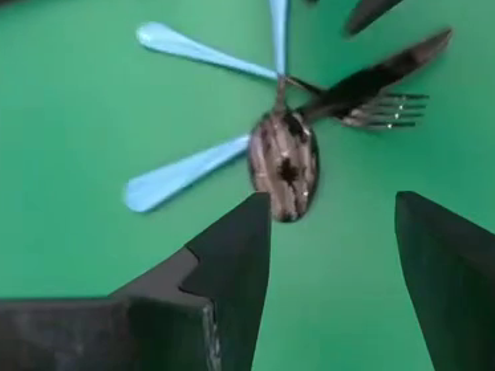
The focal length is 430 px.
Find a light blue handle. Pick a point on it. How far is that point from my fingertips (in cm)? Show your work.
Where the fingertips would meet: pixel (342, 212), depth ≈ 11.0 cm
Light blue handle: pixel (149, 190), depth ≈ 25.7 cm
Ahead = object depth - fingertip depth = 25.7 - 11.0 = 14.7 cm
Right of the fingertips ≈ -10.2 cm
Down from the fingertips ≈ 1.3 cm
Straight-line distance = √(ahead² + right² + down²) = √(14.7² + (-10.2)² + 1.3²) = 17.9 cm
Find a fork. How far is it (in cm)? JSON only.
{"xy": [392, 111], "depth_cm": 26.8}
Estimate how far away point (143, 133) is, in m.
0.28
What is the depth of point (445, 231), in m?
0.08
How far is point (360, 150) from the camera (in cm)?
26.0
